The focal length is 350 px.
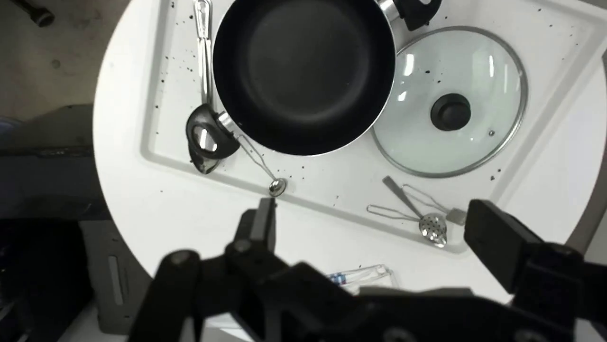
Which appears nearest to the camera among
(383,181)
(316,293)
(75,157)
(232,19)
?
(316,293)

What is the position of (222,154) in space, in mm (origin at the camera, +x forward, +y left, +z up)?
(532, 124, 28)

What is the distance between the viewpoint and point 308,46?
1.834 feet

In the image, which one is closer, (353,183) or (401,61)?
(401,61)

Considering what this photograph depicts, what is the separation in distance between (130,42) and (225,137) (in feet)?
0.85

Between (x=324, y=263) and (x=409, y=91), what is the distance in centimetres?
38.0

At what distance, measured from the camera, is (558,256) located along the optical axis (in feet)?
0.37

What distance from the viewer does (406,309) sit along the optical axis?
9.1 centimetres

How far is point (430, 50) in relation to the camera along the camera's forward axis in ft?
1.80

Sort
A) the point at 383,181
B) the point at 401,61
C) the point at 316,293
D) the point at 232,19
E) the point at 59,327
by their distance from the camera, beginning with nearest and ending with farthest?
the point at 316,293
the point at 232,19
the point at 401,61
the point at 383,181
the point at 59,327

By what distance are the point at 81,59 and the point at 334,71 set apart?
49.66 inches

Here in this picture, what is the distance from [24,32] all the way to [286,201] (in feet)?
4.67

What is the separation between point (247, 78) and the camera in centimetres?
57.8

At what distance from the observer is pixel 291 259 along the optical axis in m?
0.72

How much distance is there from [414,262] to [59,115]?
4.404 feet

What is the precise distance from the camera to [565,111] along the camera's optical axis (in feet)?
1.87

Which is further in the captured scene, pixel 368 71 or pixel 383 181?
pixel 383 181

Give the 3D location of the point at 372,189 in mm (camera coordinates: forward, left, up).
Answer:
(651, -129, -33)

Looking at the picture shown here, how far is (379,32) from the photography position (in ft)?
1.65

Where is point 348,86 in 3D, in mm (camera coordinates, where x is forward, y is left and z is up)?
(579, -75, 143)

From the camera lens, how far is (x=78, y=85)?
141.5 centimetres

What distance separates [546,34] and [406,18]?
0.802 ft

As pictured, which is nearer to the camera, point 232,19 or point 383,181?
point 232,19
